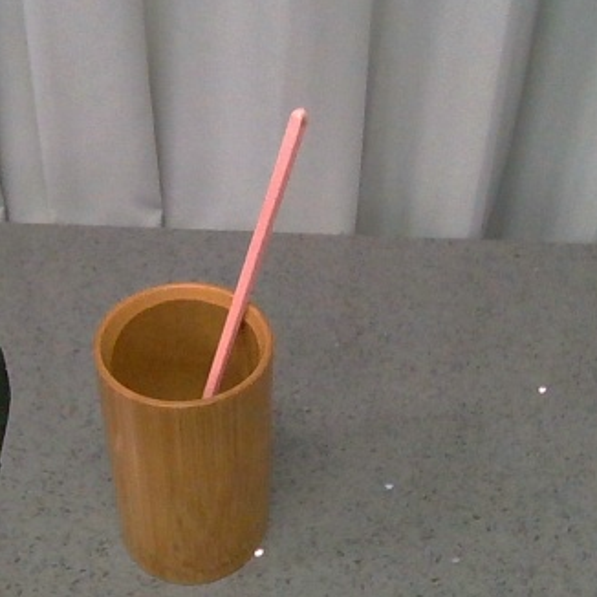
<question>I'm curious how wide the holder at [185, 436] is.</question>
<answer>My estimate is 2.9in.</answer>
